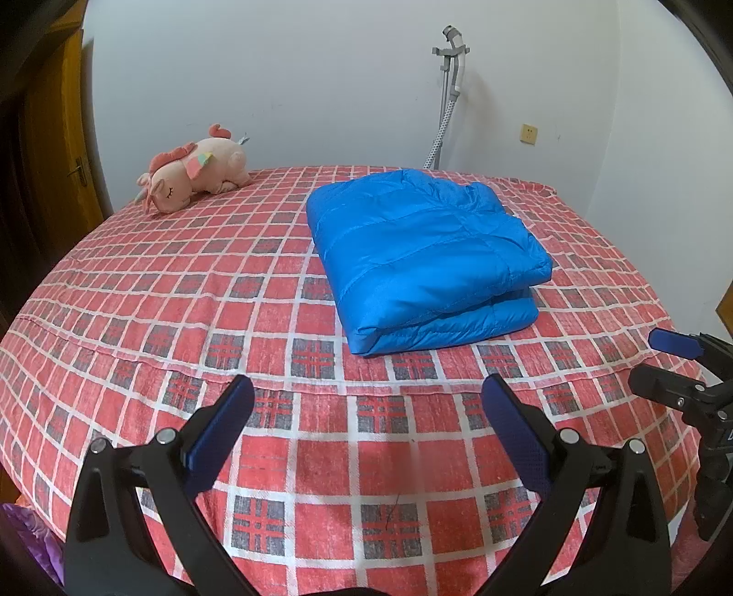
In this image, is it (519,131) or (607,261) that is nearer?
(607,261)

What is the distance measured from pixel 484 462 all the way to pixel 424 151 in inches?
47.01

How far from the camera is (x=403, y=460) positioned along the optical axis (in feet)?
0.616

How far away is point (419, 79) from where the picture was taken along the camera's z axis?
862mm

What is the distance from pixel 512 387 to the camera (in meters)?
0.238

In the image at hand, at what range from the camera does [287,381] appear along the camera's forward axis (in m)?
0.235

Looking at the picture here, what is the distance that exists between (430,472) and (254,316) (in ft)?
0.773

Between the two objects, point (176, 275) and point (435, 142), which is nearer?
point (176, 275)

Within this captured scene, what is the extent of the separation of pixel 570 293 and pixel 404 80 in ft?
3.372

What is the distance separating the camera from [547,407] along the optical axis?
22.1 cm

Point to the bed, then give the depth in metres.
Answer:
(161, 284), 0.328 metres

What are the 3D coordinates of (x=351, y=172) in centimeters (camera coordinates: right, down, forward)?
(-4.7, -36.2, 73.1)

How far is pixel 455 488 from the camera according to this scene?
0.170 m

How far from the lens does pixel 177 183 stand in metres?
0.498

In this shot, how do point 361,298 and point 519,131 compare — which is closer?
point 361,298

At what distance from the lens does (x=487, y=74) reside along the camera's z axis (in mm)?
818

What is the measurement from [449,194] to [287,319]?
0.250m

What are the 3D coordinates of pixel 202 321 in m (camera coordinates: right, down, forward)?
(-0.187, 0.023, 0.279)
